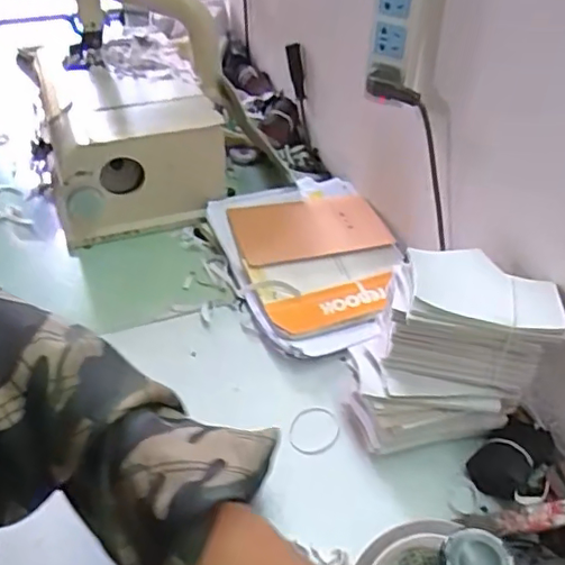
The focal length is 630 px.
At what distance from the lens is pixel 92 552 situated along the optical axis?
542 millimetres

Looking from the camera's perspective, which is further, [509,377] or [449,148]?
[449,148]

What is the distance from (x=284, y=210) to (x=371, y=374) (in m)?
0.349

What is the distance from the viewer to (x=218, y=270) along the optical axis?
0.845m

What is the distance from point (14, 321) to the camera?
0.364 meters

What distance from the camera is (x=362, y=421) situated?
0.643 metres

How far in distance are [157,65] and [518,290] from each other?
2.137ft

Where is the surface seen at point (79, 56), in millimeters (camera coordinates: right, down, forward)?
(-305, -337, 974)

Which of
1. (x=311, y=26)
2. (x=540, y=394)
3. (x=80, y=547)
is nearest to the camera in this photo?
(x=80, y=547)

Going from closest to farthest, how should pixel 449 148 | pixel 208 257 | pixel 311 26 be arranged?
pixel 449 148 < pixel 208 257 < pixel 311 26

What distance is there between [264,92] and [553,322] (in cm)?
78.3

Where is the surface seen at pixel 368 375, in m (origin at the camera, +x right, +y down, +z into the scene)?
(0.086, 0.093, 0.617)

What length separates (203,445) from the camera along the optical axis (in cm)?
32.6

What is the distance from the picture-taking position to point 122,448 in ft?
1.074

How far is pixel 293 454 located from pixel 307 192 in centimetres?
44.3

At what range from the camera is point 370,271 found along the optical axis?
788mm

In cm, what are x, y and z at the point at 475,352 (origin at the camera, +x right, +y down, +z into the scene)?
(17.8, 6.5, 57.2)

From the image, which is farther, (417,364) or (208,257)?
(208,257)

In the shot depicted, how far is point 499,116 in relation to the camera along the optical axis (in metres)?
0.652

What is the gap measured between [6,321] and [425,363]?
0.378 metres

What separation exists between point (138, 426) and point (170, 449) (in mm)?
30

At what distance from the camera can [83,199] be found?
84.7 centimetres
